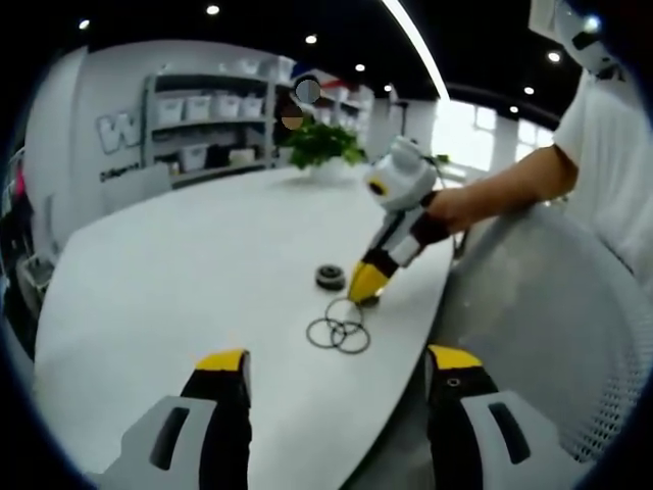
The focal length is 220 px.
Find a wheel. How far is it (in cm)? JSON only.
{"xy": [329, 277], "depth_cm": 29.9}
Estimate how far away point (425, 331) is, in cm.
23.8
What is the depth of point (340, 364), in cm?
19.6
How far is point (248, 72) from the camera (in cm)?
169.3
